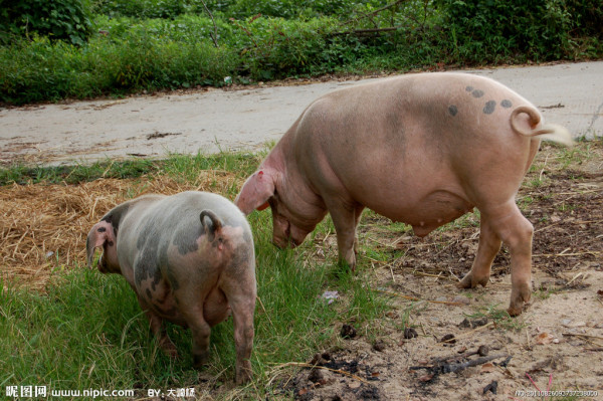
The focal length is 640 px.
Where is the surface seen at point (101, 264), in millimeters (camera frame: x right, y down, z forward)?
(-1131, 363, 3602)

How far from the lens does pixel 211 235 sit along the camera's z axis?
2.71 metres

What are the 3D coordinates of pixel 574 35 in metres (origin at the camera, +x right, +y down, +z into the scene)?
(4.22, -2.55, 9.88)

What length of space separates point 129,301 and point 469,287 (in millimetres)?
2016

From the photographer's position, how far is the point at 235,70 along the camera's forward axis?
35.3 ft

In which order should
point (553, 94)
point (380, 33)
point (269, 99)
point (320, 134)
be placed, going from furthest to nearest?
1. point (380, 33)
2. point (269, 99)
3. point (553, 94)
4. point (320, 134)

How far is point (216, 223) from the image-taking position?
2691 millimetres

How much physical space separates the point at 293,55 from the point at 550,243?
7053mm

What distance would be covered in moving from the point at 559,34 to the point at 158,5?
36.2ft

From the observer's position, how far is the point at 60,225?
16.1 feet

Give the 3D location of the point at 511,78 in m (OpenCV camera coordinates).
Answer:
(2.84, -1.65, 8.65)

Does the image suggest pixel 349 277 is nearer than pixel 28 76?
Yes

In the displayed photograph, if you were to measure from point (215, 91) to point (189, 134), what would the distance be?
2.76 meters

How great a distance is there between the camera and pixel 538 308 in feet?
11.3

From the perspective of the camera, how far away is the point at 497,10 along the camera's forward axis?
9.72 m

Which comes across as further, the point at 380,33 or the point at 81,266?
the point at 380,33

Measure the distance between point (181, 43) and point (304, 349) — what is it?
9.41m

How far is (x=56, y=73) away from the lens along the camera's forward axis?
33.9ft

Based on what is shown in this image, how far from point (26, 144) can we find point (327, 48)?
17.7 ft

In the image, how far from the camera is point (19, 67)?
10242 mm

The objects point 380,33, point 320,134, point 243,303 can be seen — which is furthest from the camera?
point 380,33

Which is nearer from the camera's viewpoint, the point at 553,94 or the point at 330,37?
the point at 553,94

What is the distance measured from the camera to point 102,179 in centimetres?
586
